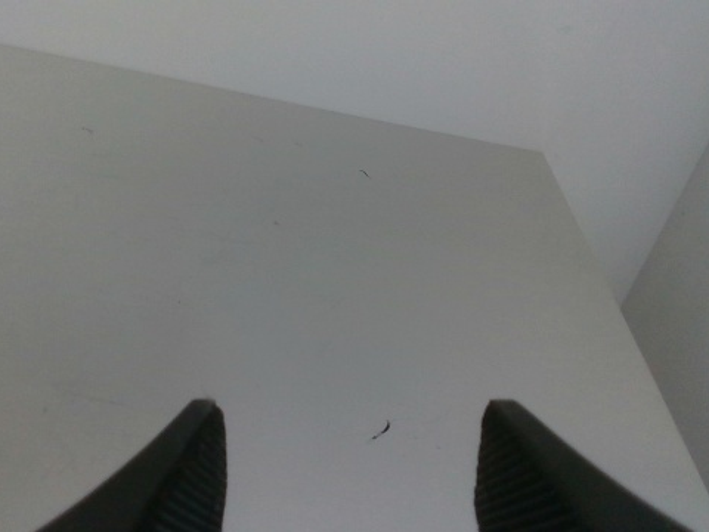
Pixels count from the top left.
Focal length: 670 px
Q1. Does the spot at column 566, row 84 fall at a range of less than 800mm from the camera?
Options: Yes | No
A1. Yes

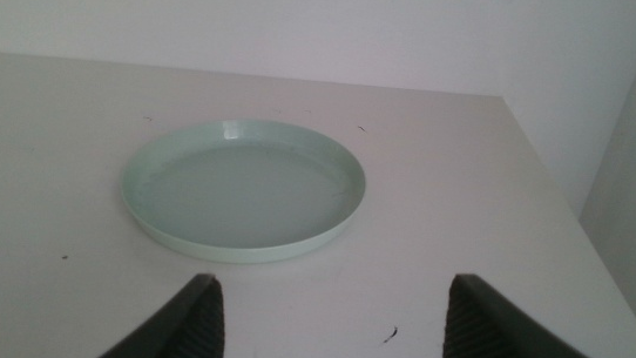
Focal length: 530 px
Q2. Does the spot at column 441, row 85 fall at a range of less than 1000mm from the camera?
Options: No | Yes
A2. Yes

